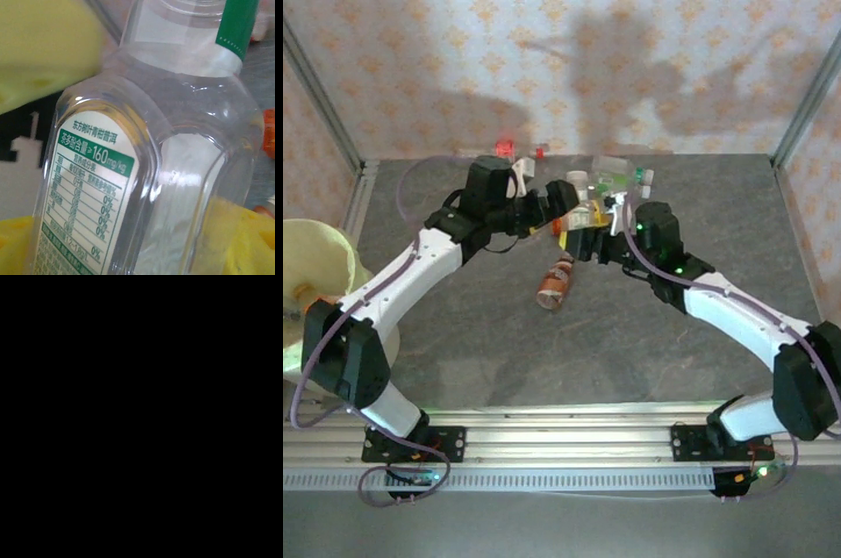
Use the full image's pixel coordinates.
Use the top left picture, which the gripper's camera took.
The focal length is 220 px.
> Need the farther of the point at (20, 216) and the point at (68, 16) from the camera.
the point at (20, 216)
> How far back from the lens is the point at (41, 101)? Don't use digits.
sixteen centimetres
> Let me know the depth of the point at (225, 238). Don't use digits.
seven centimetres
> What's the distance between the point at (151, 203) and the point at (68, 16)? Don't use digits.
five centimetres
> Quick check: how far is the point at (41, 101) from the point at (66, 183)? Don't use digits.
twelve centimetres
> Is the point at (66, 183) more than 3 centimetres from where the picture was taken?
yes
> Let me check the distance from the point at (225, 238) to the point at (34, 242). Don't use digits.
six centimetres
